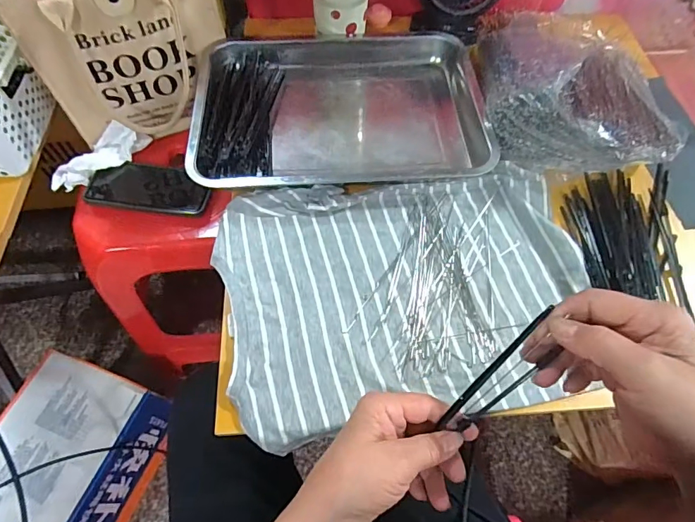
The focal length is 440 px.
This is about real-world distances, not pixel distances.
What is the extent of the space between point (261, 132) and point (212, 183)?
0.328ft

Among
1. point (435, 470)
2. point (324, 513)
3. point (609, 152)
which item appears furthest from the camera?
point (609, 152)

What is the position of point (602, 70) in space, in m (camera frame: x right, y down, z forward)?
(0.298, -0.222, 0.509)

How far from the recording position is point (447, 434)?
0.318 meters

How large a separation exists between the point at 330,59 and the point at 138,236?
360 mm

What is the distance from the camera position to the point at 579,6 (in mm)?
712

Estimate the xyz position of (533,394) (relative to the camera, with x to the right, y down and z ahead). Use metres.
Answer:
(0.171, 0.122, 0.399)

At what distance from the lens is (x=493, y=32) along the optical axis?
0.585 m

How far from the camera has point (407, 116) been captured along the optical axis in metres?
0.568

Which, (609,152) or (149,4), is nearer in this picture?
(609,152)

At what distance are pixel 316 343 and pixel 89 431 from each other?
0.529 m

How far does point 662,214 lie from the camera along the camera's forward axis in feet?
1.620

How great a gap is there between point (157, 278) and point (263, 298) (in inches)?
27.29

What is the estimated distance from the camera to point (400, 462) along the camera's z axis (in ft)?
0.921

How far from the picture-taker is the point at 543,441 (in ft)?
2.911

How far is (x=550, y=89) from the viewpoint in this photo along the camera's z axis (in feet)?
1.523

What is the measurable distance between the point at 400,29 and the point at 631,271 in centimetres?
47.4

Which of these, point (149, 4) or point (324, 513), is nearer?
point (324, 513)

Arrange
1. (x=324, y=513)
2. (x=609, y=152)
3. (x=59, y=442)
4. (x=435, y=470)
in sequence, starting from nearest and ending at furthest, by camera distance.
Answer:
(x=324, y=513) → (x=435, y=470) → (x=609, y=152) → (x=59, y=442)

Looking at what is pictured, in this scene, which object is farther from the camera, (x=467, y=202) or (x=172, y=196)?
(x=172, y=196)

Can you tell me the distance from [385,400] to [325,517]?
0.271ft

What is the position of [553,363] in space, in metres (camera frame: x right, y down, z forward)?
(0.140, 0.070, 0.296)

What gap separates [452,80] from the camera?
0.584m
